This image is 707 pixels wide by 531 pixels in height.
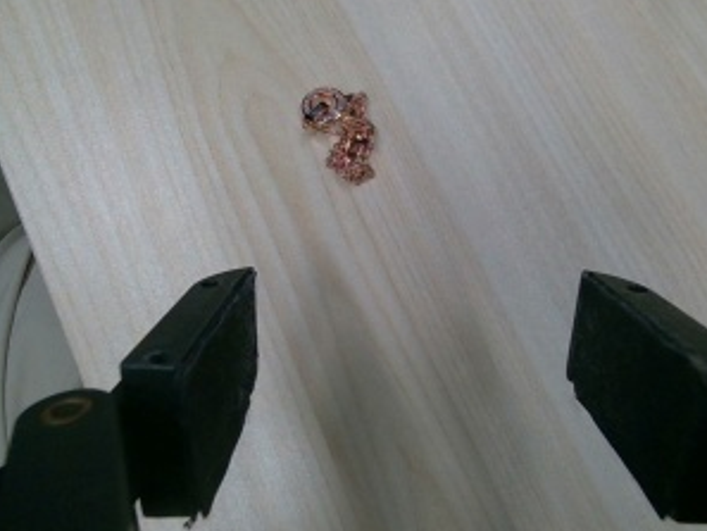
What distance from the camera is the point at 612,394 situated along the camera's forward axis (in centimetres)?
8.3

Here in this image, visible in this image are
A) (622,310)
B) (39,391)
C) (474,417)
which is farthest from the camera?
(39,391)

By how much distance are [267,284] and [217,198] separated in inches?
1.07

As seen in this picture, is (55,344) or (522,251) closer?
(522,251)

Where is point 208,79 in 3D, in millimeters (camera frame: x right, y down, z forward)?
(-41, -52, 146)

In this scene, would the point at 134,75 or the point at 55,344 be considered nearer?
the point at 134,75

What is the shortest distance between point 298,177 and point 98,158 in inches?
2.18

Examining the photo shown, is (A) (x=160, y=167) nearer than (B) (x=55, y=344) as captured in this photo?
Yes

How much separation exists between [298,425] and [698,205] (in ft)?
0.394

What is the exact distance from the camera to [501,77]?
143 millimetres

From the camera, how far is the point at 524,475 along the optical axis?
0.417 ft

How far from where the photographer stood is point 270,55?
14.6cm

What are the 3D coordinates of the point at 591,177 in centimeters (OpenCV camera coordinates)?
(6.4, -2.4, 13.8)

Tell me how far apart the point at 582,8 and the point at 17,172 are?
0.165 meters

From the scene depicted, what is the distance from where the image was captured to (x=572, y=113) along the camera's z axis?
0.141 metres

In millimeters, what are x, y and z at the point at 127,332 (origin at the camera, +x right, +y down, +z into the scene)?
(-58, 17, 135)

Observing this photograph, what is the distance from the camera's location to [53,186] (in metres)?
0.141

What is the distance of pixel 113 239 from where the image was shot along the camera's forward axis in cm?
13.9

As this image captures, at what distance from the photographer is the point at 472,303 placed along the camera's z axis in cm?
13.4

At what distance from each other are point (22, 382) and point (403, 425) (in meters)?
0.173

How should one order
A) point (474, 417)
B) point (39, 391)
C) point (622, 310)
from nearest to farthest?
point (622, 310) → point (474, 417) → point (39, 391)

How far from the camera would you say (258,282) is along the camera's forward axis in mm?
137

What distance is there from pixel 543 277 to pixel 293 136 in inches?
3.03
